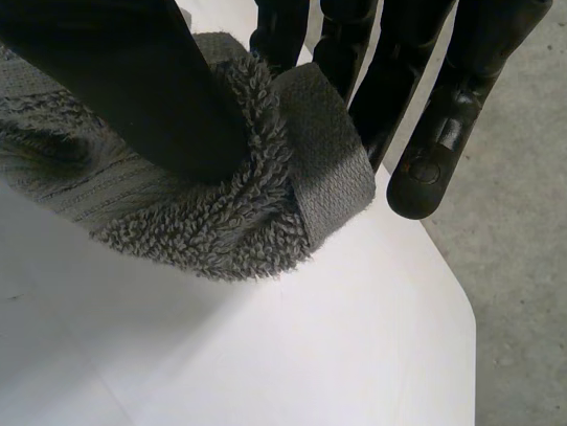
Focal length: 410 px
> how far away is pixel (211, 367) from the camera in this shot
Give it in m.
Approx. 0.205 m.
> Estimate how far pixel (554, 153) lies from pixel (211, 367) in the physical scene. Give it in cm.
Approx. 55.0 cm.
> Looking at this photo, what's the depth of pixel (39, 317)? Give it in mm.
Approx. 156 mm.
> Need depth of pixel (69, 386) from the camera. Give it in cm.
Approx. 15.3 cm.
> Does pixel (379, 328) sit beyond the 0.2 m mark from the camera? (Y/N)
Y.
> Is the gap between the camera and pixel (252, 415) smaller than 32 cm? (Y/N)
Y.
